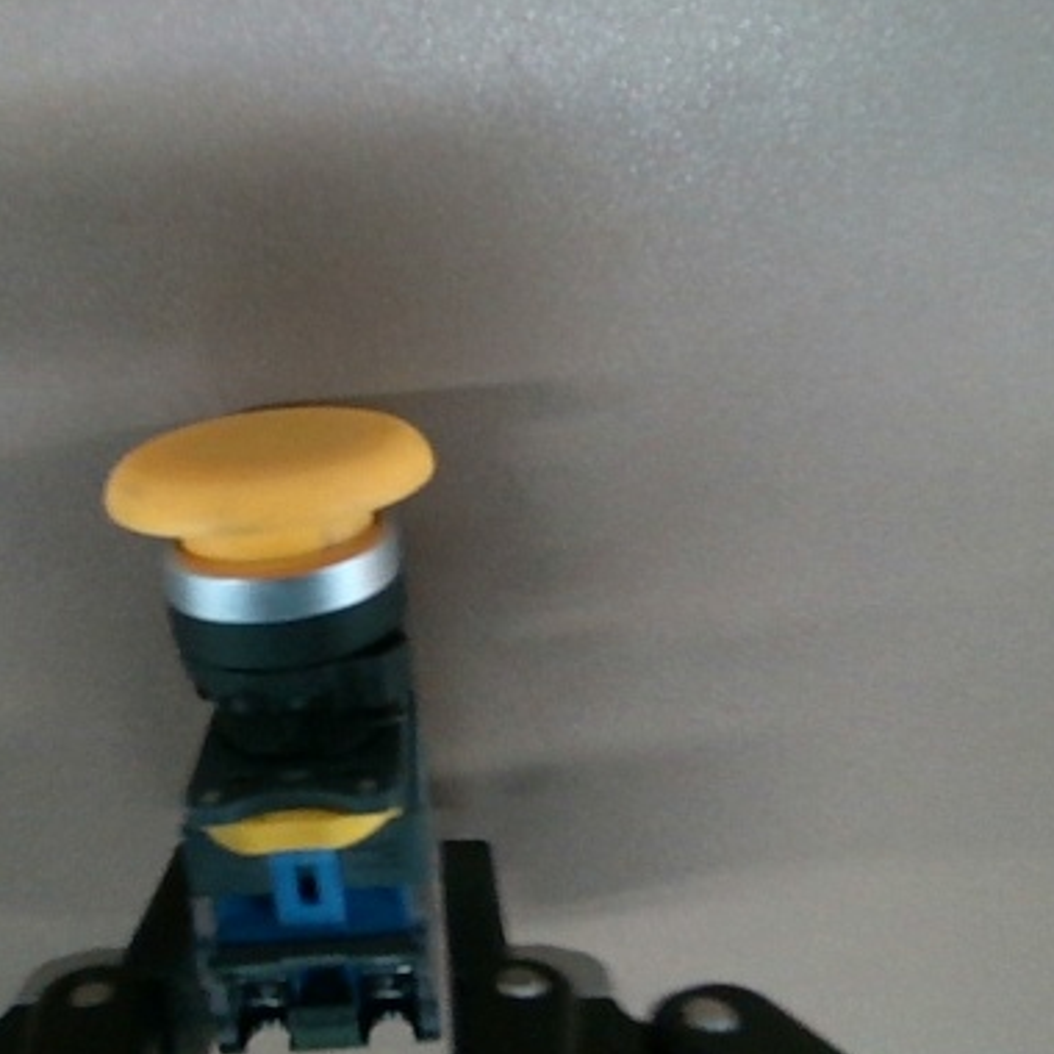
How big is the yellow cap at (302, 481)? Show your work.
Real span ≈ 4.0 cm
Endpoints: (103, 500), (434, 470)
Span in the image = √((434 − 103)² + (500 − 470)²) = 332 px
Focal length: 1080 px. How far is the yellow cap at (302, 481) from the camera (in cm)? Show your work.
Distance = focal length × real span / span in the image = 1080 × 4.0 / 332 = 13.0 cm
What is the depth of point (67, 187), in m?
0.135
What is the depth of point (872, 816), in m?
0.165
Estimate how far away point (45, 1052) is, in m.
0.105
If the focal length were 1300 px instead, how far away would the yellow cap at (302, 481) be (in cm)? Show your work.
Distance = focal length × real span / span in the image = 1300 × 4.0 / 332 = 15.7 cm
